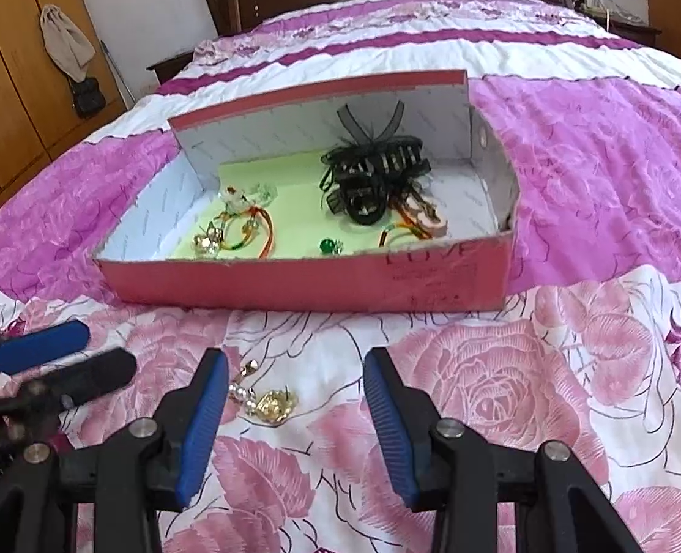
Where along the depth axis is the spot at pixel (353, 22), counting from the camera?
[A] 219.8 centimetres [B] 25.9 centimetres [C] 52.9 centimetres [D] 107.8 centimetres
[D] 107.8 centimetres
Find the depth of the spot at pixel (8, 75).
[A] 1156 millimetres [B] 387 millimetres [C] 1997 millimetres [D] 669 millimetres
[A] 1156 millimetres
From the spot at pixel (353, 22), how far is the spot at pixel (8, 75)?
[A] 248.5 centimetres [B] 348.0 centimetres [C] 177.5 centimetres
[C] 177.5 centimetres
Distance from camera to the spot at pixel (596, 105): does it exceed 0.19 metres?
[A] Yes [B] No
[A] Yes
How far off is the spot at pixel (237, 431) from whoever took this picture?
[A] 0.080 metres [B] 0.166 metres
[B] 0.166 metres
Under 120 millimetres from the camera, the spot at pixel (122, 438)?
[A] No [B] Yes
[B] Yes
